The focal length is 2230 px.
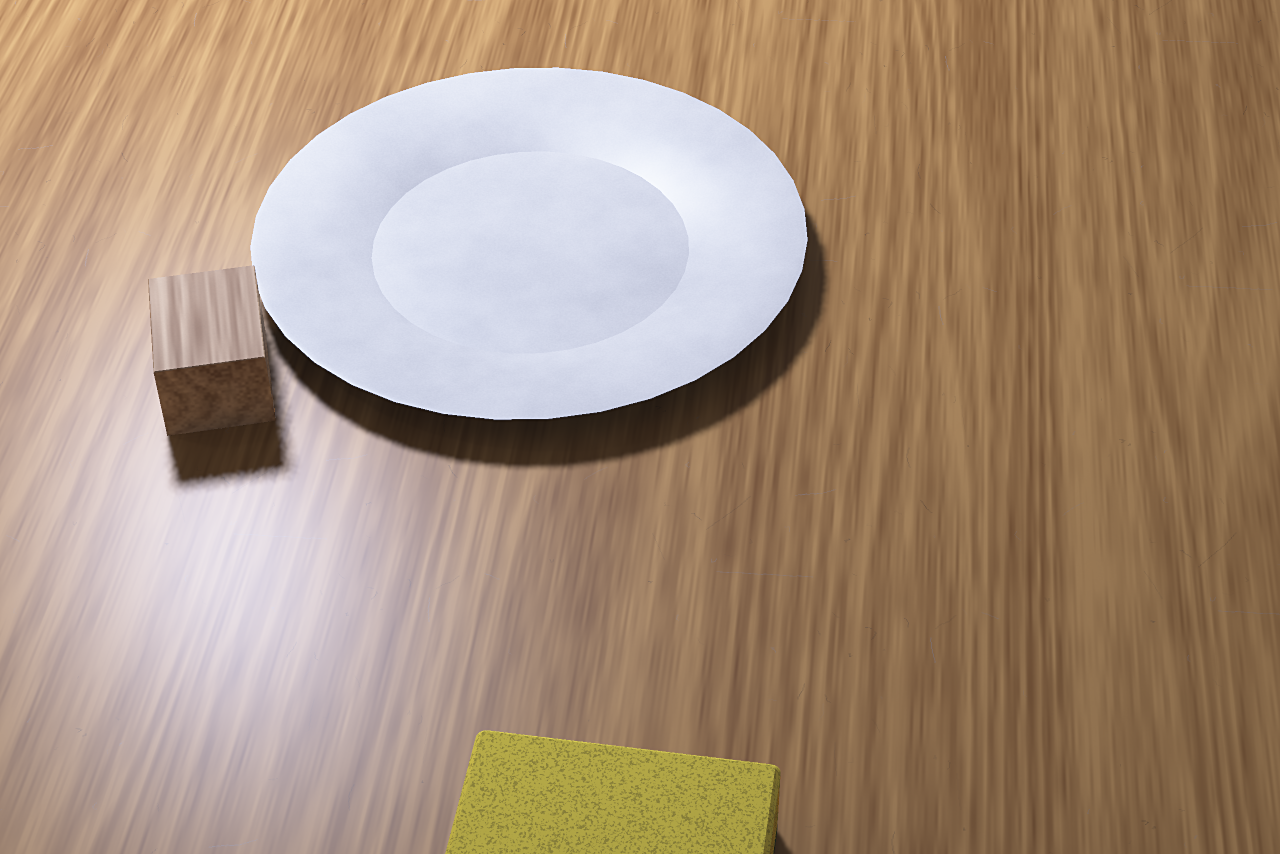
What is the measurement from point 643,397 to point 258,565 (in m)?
0.173

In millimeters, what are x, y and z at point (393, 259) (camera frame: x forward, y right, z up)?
(1012, -112, 76)

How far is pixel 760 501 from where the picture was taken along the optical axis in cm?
90.6

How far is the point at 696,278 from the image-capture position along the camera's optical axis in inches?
39.25

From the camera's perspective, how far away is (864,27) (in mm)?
1150

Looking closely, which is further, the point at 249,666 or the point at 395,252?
the point at 395,252

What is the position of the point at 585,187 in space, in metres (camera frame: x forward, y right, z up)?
(1.049, -0.026, 0.113)

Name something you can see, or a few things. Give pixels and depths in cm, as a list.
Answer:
- block (210, 350): 91.9 cm

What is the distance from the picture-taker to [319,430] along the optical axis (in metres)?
0.938

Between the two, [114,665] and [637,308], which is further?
[637,308]

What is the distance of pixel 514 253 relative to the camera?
3.328ft

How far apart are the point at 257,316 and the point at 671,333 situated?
17.7 centimetres

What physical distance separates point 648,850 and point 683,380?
25.3 cm

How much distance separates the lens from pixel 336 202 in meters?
1.032

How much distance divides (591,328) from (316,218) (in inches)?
5.70

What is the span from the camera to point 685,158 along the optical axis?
1054 mm

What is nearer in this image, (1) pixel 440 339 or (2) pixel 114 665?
(2) pixel 114 665

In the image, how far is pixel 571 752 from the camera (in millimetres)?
769
